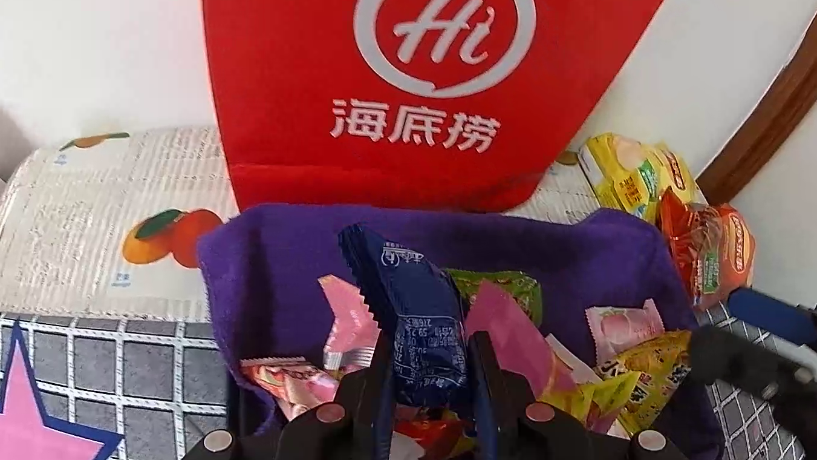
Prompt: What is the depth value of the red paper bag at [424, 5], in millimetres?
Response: 137 millimetres.

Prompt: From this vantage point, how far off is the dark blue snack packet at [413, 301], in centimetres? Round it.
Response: Its depth is about 10 centimetres.

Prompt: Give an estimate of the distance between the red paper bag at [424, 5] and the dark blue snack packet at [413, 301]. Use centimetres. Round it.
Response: Around 12 centimetres, point to point.

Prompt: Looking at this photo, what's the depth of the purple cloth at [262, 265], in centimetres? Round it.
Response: The camera is 20 centimetres from the purple cloth at [262, 265].

